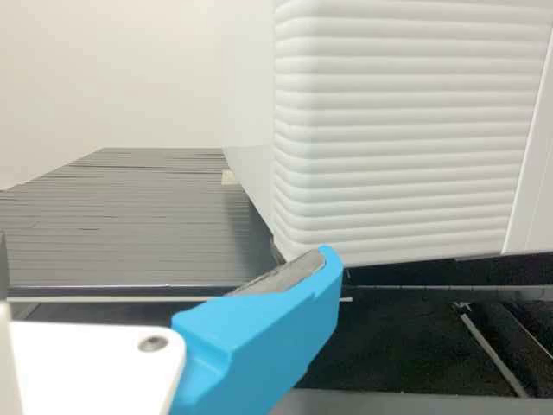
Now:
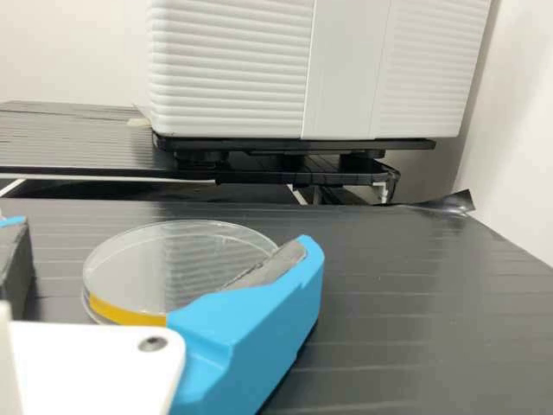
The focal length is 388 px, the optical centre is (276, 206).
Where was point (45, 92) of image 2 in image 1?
[135, 136]
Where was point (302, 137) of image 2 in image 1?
[504, 252]
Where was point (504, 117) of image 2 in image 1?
out of view
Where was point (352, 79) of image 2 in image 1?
out of view
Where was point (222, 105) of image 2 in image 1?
[385, 221]
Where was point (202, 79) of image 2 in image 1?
[358, 188]
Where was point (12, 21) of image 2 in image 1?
[101, 66]
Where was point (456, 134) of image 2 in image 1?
out of view
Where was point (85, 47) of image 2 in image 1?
[173, 88]
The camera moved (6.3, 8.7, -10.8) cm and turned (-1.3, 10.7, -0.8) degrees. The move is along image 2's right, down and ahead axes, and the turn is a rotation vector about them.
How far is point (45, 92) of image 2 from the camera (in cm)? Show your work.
Match in image 1: (135, 136)
Lens distortion: small
With the camera's turn undone = (135, 136) rotated by (1.3, -10.7, 0.8) degrees = (46, 117)
Parallax in y = 117 − 92 = 25 px
Pixels from centre = 117 − 206 = -89 px
Depth = (focal length × move down − pixels from centre × move ahead) ÷ parallax = (388 × 8.7 − (-89) × (-10.8)) ÷ 25 = (3375.6 − 961.2) ÷ 25 = 2414.4 ÷ 25 = 96.6 cm
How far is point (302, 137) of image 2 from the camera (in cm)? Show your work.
Match in image 1: (504, 252)
Lens distortion: small
With the camera's turn undone = (504, 252) rotated by (1.3, -10.7, 0.8) degrees = (414, 242)
Parallax in x = 414 − 302 = 112 px
Pixels from centre = 414 − 276 = 138 px
Depth = (focal length × move right − pixels from centre × move ahead) ÷ parallax = (388 × 6.3 − 138 × (-10.8)) ÷ 112 = (2444.4 − (-1490.4)) ÷ 112 = 3934.8 ÷ 112 = 35.1 cm
